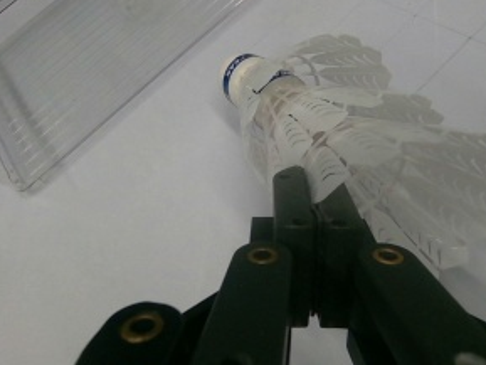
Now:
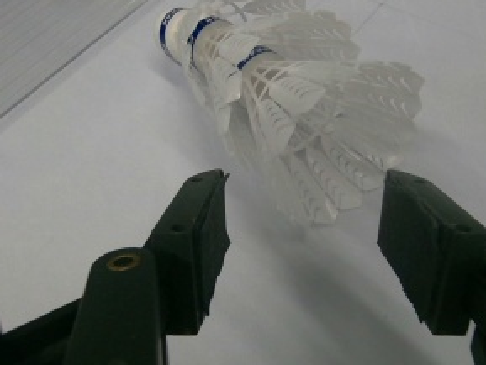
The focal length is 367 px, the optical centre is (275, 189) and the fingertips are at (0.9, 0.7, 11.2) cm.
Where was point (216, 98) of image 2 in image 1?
[275, 160]
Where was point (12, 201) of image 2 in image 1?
[80, 235]
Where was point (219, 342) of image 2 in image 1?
out of view
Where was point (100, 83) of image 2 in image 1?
[163, 118]
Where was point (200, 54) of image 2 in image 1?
[264, 106]
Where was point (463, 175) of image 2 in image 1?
out of view
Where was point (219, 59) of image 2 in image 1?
[289, 120]
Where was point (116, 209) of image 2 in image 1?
[171, 257]
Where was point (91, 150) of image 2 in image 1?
[152, 190]
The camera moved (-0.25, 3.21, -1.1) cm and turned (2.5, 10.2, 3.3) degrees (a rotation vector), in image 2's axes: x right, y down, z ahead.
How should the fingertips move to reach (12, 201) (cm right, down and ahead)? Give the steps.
In image 1: (80, 235)
Lens distortion: small
With the camera's turn undone = (80, 235) rotated by (-2.5, -10.2, -3.3) degrees = (-12, 273)
Parallax in y = 273 − 201 = 72 px
Pixels from centre = 273 − 189 = 84 px
Depth = (focal length × move down − pixels from centre × move ahead) / parallax = (367 × 3.21 − 84 × (-1.1)) / 72 = (1178.07 − (-92.4)) / 72 = 1270.47 / 72 = 17.6 cm
Right of the camera = (x − centre x) × depth / focal length = (12 − 275) × 17.6 / 367 = -12.6 cm
Down from the camera = (y − centre y) × depth / focal length = (201 − 189) × 17.6 / 367 = 0.6 cm
From the fingertips = (right, down, depth) − fingertips = (-12.6, 0.6, 17.6) − (0.9, 0.7, 11.2) = (-13.5, -0.1, 6.4) cm
Between the fingers? no
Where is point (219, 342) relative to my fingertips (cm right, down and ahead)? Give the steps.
In image 1: out of view, so can't triangulate
Estimated depth ≈ 12.8 cm
Right of the camera = (x − centre x) × depth / focal length = (219 − 275) × 12.8 / 367 = -2.0 cm
Down from the camera = (y − centre y) × depth / focal length = (342 − 189) × 12.8 / 367 = 5.3 cm
From the fingertips = (right, down, depth) − fingertips = (-2.0, 5.3, 12.8) − (0.9, 0.7, 11.2) = (-2.9, 4.6, 1.6) cm
Between the fingers? no
